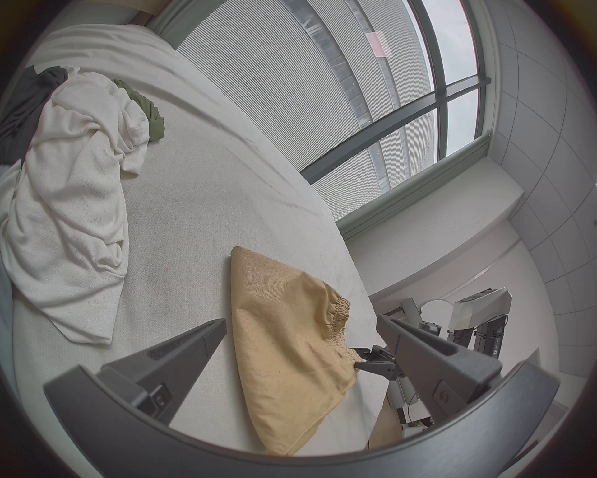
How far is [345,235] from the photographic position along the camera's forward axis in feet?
6.297

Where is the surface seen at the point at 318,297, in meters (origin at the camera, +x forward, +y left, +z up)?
(0.287, -0.037, -0.106)

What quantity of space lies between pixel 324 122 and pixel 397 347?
1.392 metres

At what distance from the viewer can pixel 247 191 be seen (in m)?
0.355

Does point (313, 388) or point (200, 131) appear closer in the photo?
point (313, 388)

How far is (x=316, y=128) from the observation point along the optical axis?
1098mm

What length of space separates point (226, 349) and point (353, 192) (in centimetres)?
175.0

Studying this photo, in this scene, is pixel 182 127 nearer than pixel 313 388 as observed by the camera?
No

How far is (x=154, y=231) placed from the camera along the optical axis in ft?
0.461

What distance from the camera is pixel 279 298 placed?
0.199 metres

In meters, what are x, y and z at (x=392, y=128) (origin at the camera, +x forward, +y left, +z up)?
(1.061, -0.786, 0.929)

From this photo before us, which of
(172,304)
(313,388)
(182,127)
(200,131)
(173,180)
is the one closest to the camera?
(172,304)

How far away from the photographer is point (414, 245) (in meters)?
1.638

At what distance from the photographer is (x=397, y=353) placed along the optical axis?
0.068 meters

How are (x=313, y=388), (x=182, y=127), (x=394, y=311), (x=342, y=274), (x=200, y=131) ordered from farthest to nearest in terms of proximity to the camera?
(x=394, y=311)
(x=342, y=274)
(x=200, y=131)
(x=182, y=127)
(x=313, y=388)

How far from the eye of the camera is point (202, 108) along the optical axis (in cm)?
34.0

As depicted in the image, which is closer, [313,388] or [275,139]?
[313,388]

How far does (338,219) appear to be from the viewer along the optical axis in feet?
6.373

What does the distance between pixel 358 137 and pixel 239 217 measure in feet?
4.480

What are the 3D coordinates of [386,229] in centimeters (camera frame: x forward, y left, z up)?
(186.9, -110.6, 12.9)

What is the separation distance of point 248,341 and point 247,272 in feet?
0.268

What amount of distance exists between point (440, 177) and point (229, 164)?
2281mm

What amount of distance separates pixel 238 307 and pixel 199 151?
298 millimetres
